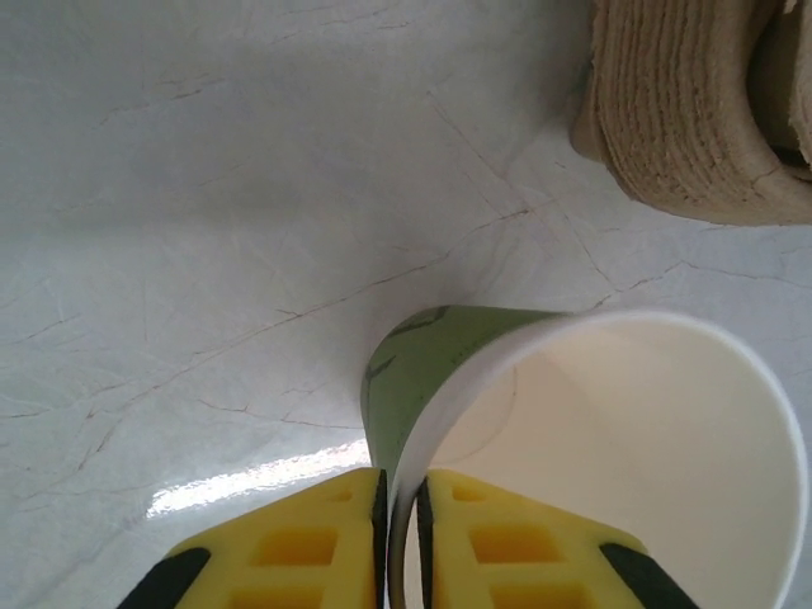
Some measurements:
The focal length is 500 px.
the cup seen at (641, 421) distance from fingertips	7.7 centimetres
